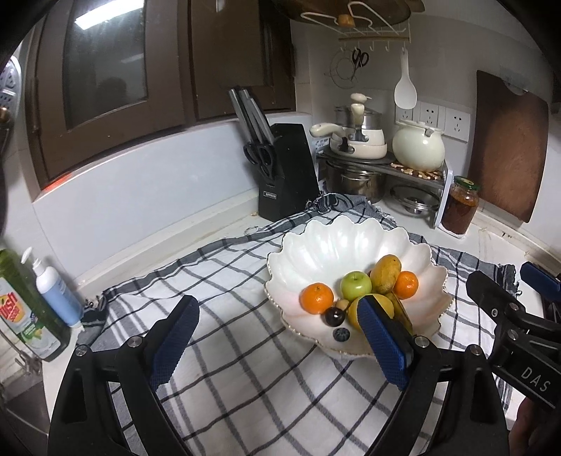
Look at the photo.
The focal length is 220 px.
What is the true 3D distance from the white scalloped bowl at (337, 246) to the green apple at (356, 284) (m)? 0.121
Is the mango at (386, 269) more than 0.2 metres from where the picture was taken? Answer yes or no. yes
Length of the straight line joining the black knife block at (286, 172) and the mango at (386, 269) (m)? 0.297
How far is the green apple at (356, 284) from where the picture was taken (m)? 0.292
farther from camera: the black knife block at (286, 172) than the white scalloped bowl at (337, 246)? Answer yes or no. yes
